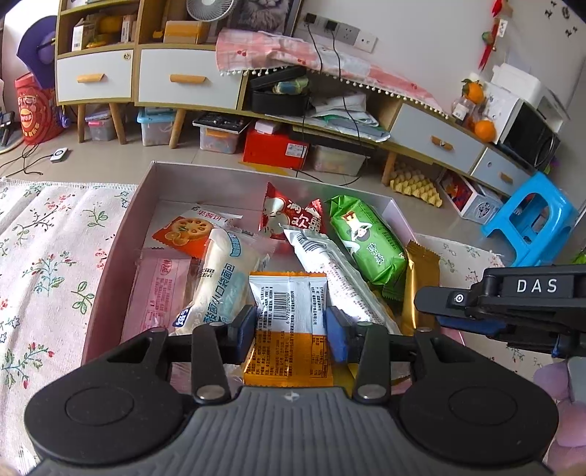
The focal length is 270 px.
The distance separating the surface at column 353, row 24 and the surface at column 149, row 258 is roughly 117cm.
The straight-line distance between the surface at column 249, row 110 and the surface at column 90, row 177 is 60cm.
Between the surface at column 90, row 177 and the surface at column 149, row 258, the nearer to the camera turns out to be the surface at column 149, row 258.
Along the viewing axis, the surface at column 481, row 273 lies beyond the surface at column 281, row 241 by 10cm.
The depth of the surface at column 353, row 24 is 80cm.
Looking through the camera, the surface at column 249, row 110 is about 83cm away.
